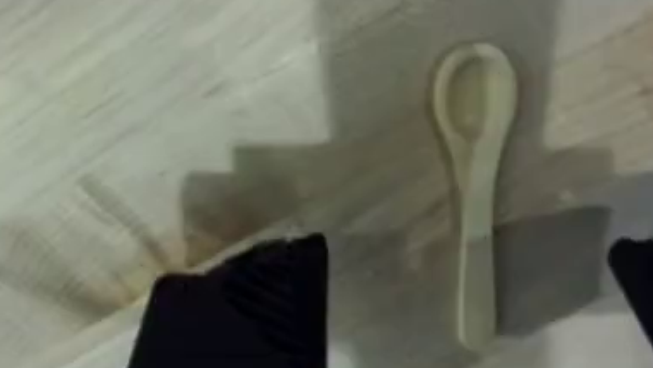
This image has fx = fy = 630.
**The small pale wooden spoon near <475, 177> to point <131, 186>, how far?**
11.2cm

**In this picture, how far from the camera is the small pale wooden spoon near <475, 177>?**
20.7cm

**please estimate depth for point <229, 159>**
20.0cm

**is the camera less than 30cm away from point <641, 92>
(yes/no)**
yes

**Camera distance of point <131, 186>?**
20.1cm

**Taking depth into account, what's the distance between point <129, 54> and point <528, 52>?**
12.0cm

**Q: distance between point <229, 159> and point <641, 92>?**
13.3cm

